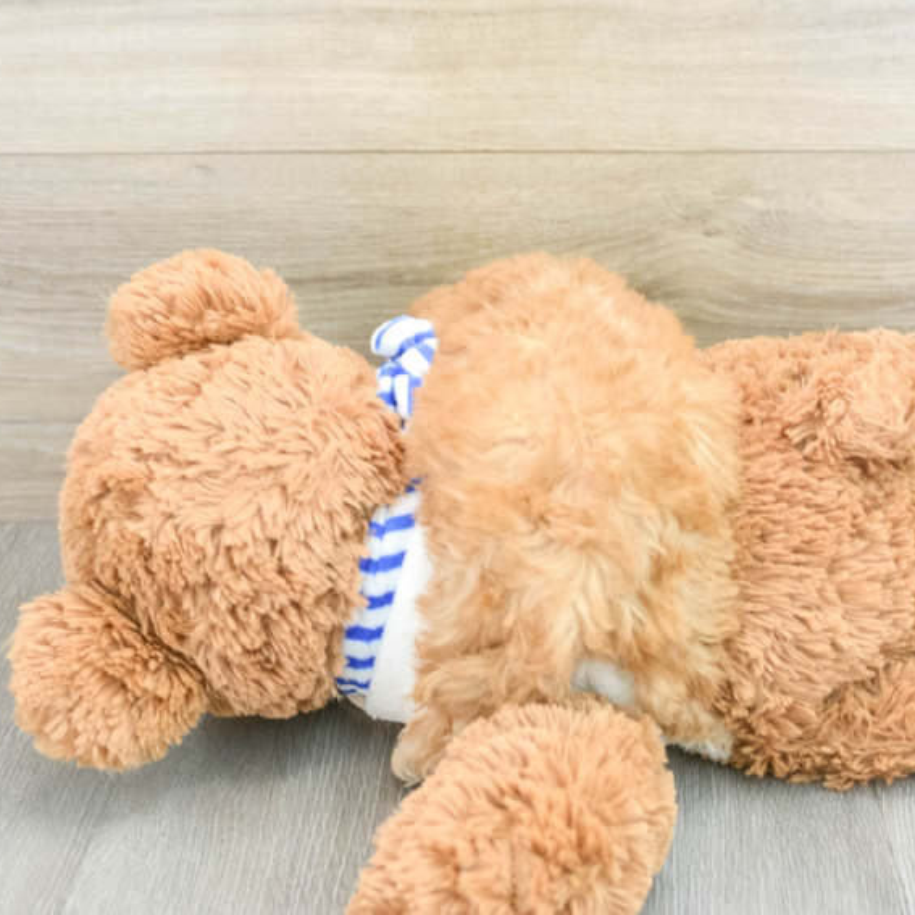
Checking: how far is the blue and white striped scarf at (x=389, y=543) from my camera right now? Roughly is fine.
about 500 millimeters

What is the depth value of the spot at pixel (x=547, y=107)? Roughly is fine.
about 600 millimeters

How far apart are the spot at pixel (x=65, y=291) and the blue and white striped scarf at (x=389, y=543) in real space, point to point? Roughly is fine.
about 246 millimeters

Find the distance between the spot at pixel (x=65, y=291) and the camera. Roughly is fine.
about 646 millimeters

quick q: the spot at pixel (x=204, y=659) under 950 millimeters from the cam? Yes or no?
yes

